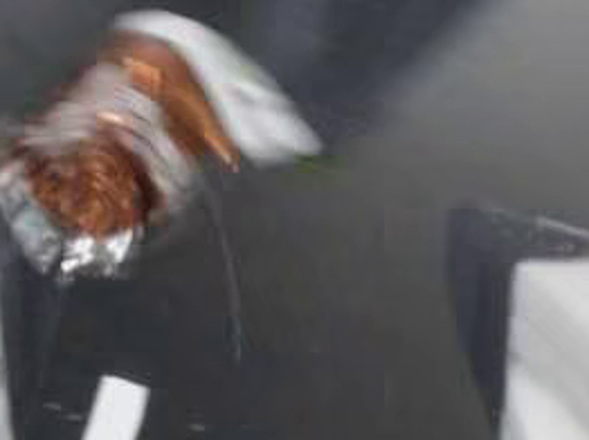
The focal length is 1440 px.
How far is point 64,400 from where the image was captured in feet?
1.035

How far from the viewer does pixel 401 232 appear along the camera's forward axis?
385 mm

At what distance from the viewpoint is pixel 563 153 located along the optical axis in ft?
1.408

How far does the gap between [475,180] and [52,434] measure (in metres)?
0.154

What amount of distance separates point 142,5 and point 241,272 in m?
0.091

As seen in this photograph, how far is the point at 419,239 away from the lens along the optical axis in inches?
15.18

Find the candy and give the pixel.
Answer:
[118, 151]

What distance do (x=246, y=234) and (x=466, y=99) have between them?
0.098m

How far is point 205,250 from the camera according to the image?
1.166ft

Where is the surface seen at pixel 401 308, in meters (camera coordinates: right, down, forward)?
(0.027, 0.023, 0.368)

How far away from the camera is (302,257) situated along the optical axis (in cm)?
36.7

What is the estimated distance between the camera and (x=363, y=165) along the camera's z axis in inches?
15.56

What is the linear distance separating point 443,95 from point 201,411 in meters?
0.143

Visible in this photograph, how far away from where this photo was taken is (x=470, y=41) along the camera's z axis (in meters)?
0.446

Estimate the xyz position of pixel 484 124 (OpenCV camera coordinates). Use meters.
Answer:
(0.056, -0.028, 0.424)
